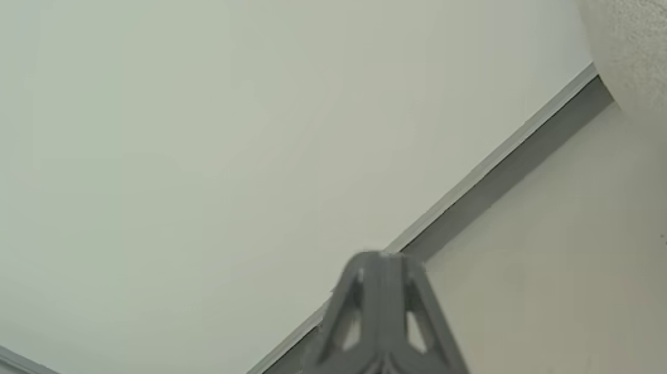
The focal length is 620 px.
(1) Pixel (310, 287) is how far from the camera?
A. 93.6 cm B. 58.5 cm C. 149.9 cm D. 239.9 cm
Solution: A.
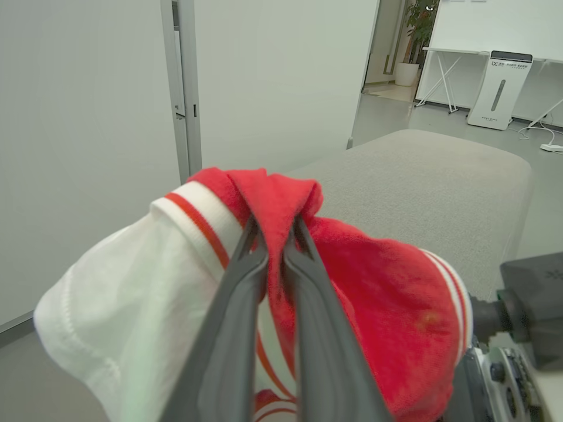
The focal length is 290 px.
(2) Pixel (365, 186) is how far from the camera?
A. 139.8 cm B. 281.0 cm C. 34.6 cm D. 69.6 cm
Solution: D.
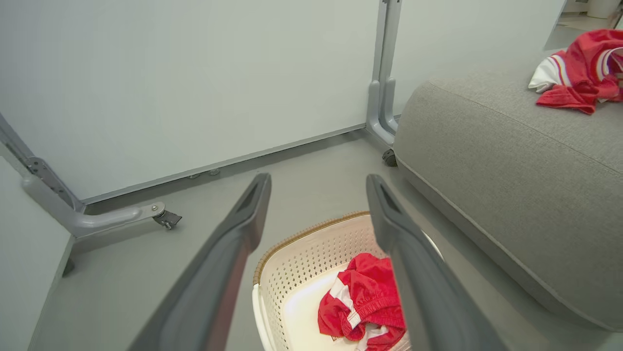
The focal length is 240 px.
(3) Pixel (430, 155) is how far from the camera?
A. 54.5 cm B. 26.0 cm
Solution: A.
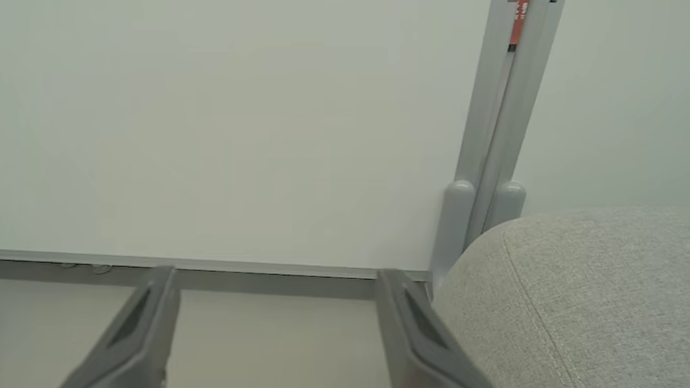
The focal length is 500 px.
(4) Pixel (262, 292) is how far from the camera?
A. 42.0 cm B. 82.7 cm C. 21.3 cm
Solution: B.
